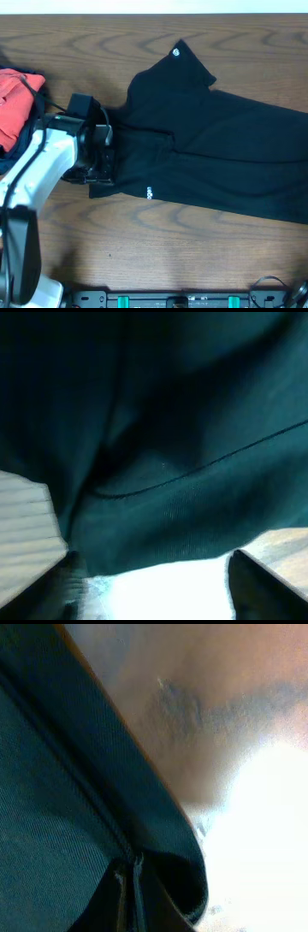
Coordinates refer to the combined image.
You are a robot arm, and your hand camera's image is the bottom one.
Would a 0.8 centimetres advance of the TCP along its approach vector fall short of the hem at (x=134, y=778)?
yes
